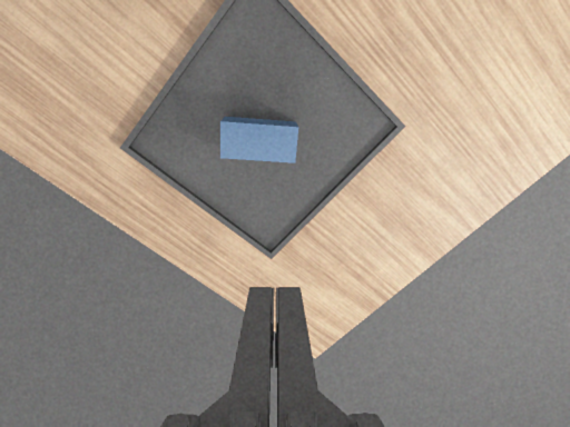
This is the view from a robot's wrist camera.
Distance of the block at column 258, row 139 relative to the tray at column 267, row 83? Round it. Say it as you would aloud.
Six centimetres.

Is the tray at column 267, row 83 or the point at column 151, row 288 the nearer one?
The tray at column 267, row 83.

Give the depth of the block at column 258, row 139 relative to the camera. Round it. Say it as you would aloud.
Thirty-four centimetres.

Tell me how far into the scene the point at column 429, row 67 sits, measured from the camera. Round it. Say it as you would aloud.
Thirty-six centimetres.

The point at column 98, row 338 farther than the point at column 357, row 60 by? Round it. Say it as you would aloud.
One hundred six centimetres.

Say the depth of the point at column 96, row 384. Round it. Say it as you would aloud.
One hundred fifty-two centimetres.

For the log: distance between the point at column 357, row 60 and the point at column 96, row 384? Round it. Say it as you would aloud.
One hundred seventy-eight centimetres.

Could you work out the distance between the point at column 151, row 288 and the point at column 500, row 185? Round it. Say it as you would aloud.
One hundred twenty-five centimetres.

